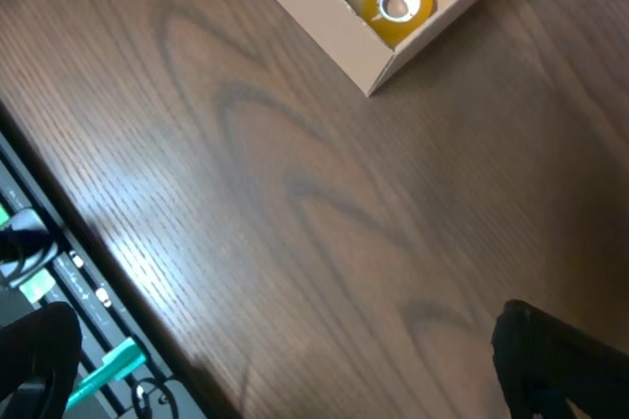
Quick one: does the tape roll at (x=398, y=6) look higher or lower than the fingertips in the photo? Higher
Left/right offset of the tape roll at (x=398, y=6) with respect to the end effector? Right 3.8 inches
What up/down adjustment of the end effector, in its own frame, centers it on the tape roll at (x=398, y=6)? Up 2.0 inches
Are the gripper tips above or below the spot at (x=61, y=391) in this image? Above
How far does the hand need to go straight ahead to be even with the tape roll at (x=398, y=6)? About 12.6 inches
